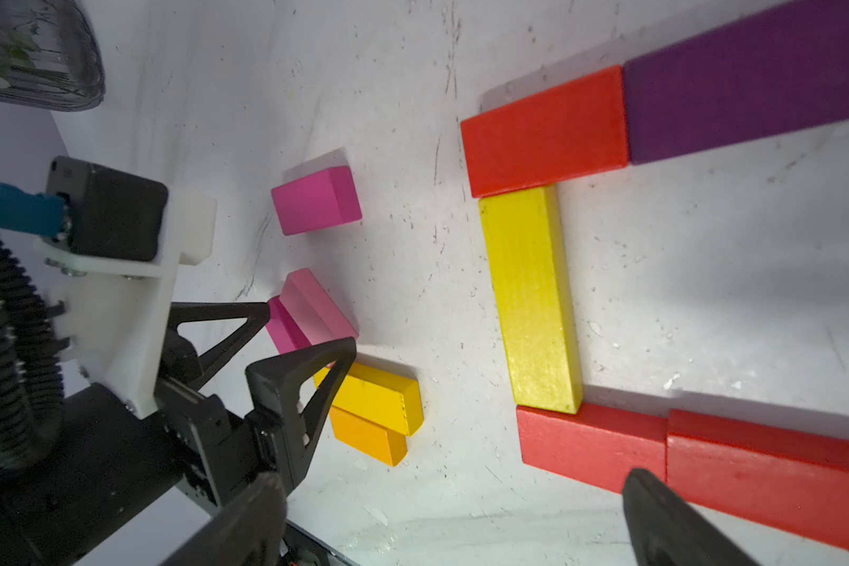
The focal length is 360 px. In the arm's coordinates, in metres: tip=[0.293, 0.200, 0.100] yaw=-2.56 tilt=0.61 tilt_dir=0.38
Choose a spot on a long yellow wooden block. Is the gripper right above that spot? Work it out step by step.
Long yellow wooden block: pixel (532, 302)
Spot straight below the gripper: (550, 365)
Offset right in the image: about -0.010 m
Offset up in the image: about 0.025 m
Image right, in the arm's axes = (cos(yaw), sin(yaw)) = (cos(-2.56), sin(-2.56)) = (-0.836, -0.549)
Image up, in the arm's axes = (-sin(yaw), cos(yaw)) = (0.549, -0.836)
Move = offset right * image right + offset up * image up = -0.010 * (-0.836, -0.549) + 0.025 * (0.549, -0.836) = (0.022, -0.015) m
Target = tip + move = (0.293, 0.200) + (0.022, -0.015) = (0.315, 0.185) m
Length of the move = sqrt(0.022^2 + (-0.015)^2) = 0.027 m
Lined up (within 0.02 m)? 0.027 >= 0.02, so no
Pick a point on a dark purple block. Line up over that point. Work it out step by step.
Dark purple block: pixel (775, 69)
Spot straight below the gripper: (550, 365)
Offset right in the image: about 0.050 m
Offset up in the image: about 0.098 m
Image right, in the arm's axes = (cos(yaw), sin(yaw)) = (cos(-2.56), sin(-2.56)) = (-0.836, -0.549)
Image up, in the arm's axes = (-sin(yaw), cos(yaw)) = (0.549, -0.836)
Move = offset right * image right + offset up * image up = 0.050 * (-0.836, -0.549) + 0.098 * (0.549, -0.836) = (0.012, -0.109) m
Target = tip + move = (0.293, 0.200) + (0.012, -0.109) = (0.305, 0.091) m
Length of the move = sqrt(0.012^2 + (-0.109)^2) = 0.110 m
Already lined up (within 0.02 m)? 0.110 >= 0.02, so no
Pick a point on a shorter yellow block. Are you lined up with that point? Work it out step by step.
Shorter yellow block: pixel (383, 394)
Spot straight below the gripper: (550, 365)
Offset right in the image: about -0.101 m
Offset up in the image: about -0.053 m
Image right, in the arm's axes = (cos(yaw), sin(yaw)) = (cos(-2.56), sin(-2.56)) = (-0.836, -0.549)
Image up, in the arm's axes = (-sin(yaw), cos(yaw)) = (0.549, -0.836)
Move = offset right * image right + offset up * image up = -0.101 * (-0.836, -0.549) + (-0.053) * (0.549, -0.836) = (0.055, 0.100) m
Target = tip + move = (0.293, 0.200) + (0.055, 0.100) = (0.348, 0.300) m
Length of the move = sqrt(0.055^2 + 0.100^2) = 0.114 m
Lined up (within 0.02 m)? 0.114 >= 0.02, so no
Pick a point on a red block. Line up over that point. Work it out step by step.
Red block: pixel (545, 133)
Spot straight below the gripper: (550, 365)
Offset right in the image: about -0.009 m
Offset up in the image: about 0.084 m
Image right, in the arm's axes = (cos(yaw), sin(yaw)) = (cos(-2.56), sin(-2.56)) = (-0.836, -0.549)
Image up, in the arm's axes = (-sin(yaw), cos(yaw)) = (0.549, -0.836)
Move = offset right * image right + offset up * image up = -0.009 * (-0.836, -0.549) + 0.084 * (0.549, -0.836) = (0.054, -0.065) m
Target = tip + move = (0.293, 0.200) + (0.054, -0.065) = (0.347, 0.135) m
Length of the move = sqrt(0.054^2 + (-0.065)^2) = 0.085 m
Already lined up (within 0.02 m)? 0.085 >= 0.02, so no
